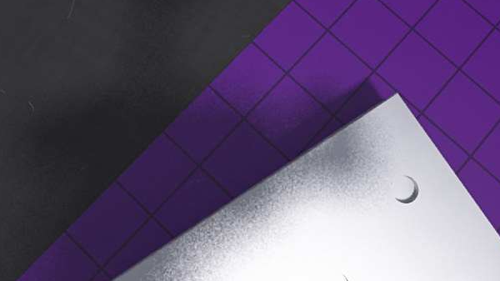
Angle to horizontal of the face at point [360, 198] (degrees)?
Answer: 0
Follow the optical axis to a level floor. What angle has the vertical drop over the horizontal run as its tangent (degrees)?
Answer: 84
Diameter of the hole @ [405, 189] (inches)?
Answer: 0.5
